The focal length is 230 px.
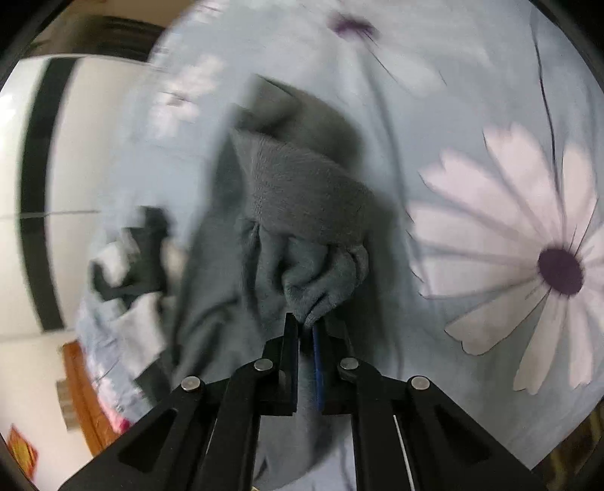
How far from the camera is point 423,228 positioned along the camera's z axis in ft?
0.436

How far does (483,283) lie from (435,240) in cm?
4.4

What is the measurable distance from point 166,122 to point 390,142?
374mm

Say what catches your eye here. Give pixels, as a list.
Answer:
- grey sweater [264,264]

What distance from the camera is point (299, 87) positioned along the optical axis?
0.159m

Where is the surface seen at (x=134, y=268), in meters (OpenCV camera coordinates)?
(-0.301, 0.016, 0.342)

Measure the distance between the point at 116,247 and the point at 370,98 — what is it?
533mm

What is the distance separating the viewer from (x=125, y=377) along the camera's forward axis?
597mm

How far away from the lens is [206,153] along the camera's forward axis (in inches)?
9.31

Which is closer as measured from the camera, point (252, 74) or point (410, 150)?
point (410, 150)

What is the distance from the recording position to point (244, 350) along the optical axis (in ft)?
0.807

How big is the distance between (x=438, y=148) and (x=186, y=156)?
11.47 inches

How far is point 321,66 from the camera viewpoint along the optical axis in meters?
0.141

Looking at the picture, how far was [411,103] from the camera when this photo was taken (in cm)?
11.2

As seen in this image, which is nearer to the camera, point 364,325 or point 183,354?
point 364,325

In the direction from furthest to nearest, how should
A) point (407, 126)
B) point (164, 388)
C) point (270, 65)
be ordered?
point (164, 388) > point (270, 65) > point (407, 126)

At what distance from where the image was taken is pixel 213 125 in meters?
0.223

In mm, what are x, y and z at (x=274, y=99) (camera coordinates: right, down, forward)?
(-24, -145, 173)
